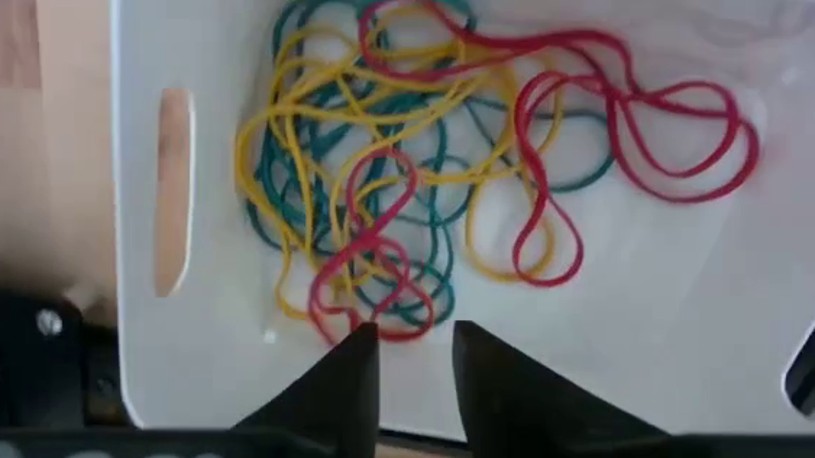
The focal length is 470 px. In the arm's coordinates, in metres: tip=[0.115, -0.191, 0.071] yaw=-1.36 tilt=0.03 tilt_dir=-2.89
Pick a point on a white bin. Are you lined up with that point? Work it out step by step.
White bin: pixel (675, 328)
Where the gripper would land: (404, 233)
Error right in the image: about 0.117 m
Error up in the image: about -0.044 m
Image right, in the arm's axes = (cos(yaw), sin(yaw)) = (cos(-1.36), sin(-1.36)) = (0.209, -0.978)
Image up, in the arm's axes = (-sin(yaw), cos(yaw)) = (0.978, 0.209)
Move = error right * image right + error up * image up = 0.117 * (0.209, -0.978) + (-0.044) * (0.978, 0.209) = (-0.019, -0.124) m
Target = tip + move = (0.115, -0.191) + (-0.019, -0.124) = (0.096, -0.315) m
Distance to move = sqrt((-0.019)^2 + (-0.124)^2) = 0.125 m
Lined up (within 0.02 m)? 0.125 >= 0.02, so no
